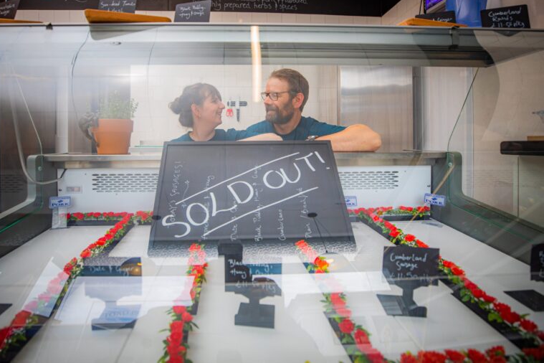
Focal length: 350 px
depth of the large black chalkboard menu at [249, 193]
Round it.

1.04 m, roughly.

